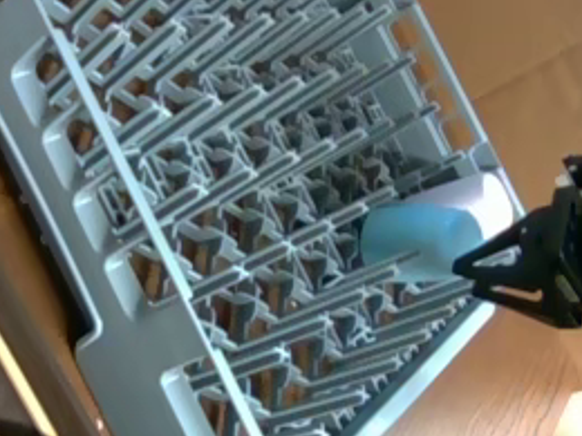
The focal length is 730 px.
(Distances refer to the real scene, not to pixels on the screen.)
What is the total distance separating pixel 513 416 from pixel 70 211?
23.21 inches

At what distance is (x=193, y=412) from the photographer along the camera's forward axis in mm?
390

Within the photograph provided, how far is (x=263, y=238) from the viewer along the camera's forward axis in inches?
22.66

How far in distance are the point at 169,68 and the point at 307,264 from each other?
0.634 feet

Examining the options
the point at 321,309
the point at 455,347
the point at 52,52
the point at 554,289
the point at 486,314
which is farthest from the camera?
the point at 486,314

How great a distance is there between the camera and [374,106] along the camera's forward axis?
77.5cm

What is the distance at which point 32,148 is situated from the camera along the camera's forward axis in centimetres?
39.7

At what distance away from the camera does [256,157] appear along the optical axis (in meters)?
0.610

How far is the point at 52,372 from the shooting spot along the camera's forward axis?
390 millimetres

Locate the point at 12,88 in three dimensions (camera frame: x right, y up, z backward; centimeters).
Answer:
(-15.5, 7.2, -39.4)

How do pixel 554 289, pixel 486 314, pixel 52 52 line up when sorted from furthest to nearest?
pixel 486 314 → pixel 554 289 → pixel 52 52

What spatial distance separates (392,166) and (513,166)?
0.778 ft

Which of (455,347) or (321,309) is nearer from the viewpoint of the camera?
(321,309)

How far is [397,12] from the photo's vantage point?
764 millimetres

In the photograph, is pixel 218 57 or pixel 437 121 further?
pixel 437 121

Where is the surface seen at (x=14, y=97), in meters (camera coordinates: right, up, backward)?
(-0.154, 0.067, -0.395)

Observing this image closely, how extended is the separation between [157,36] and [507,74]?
555 millimetres

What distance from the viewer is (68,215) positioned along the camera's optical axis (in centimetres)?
39.5

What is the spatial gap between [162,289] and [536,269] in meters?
0.248

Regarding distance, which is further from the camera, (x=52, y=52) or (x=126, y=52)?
(x=126, y=52)

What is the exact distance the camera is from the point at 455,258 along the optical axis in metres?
0.603

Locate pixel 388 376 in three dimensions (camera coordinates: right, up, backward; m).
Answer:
(0.081, -0.136, -0.625)

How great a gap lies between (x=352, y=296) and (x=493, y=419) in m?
0.343
